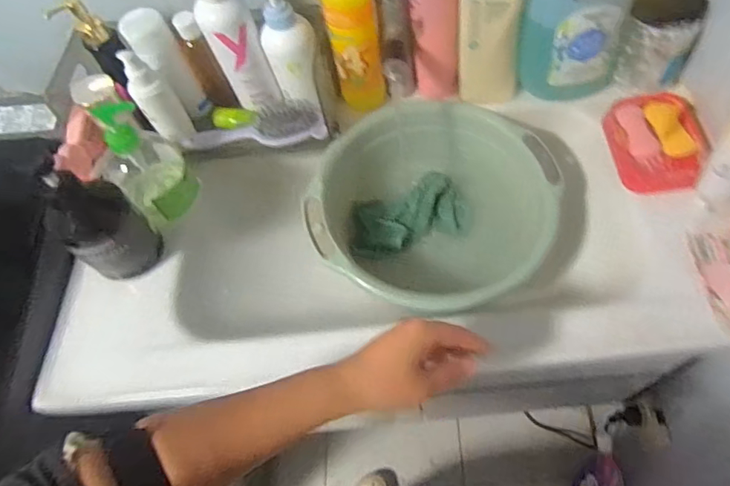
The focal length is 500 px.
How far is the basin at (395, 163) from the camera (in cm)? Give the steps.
Opposite edges: (303, 204), (562, 204)
Physical size ≈ 34.1 cm
Apparent size = 562 - 303 = 259 px
Distance from the camera = focal length · physical size / apparent size = 500 · 34.1 / 259 = 65.8 cm
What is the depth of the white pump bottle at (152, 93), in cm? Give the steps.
Opposite edges: (121, 51), (189, 144)
Physical size ≈ 13.9 cm
Apparent size = √((189 - 121)² + (144 - 51)²) = 115 px
Distance from the camera = focal length · physical size / apparent size = 500 · 13.9 / 115 = 60.4 cm
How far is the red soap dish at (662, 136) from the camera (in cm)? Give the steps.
Opposite edges: (606, 143), (709, 143)
Physical size ≈ 13.2 cm
Apparent size = 709 - 606 = 103 px
Distance from the camera = focal length · physical size / apparent size = 500 · 13.2 / 103 = 64.1 cm
